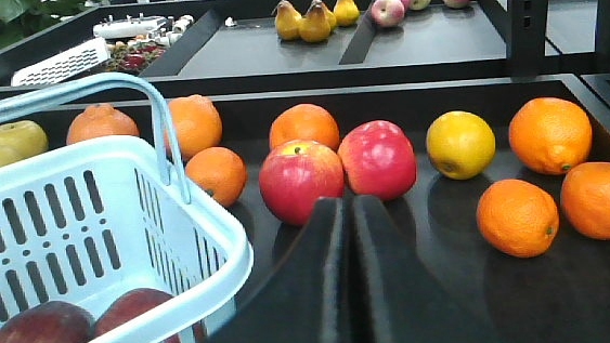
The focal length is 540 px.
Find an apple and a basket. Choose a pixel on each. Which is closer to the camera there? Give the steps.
Apple: at (300, 171), depth ≈ 58.1 cm
Basket: at (103, 220), depth ≈ 52.5 cm
Comparison: 52.5 < 58.1
Closer: basket
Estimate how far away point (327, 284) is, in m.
0.082
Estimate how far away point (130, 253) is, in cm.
53.9
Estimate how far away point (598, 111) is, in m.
0.663
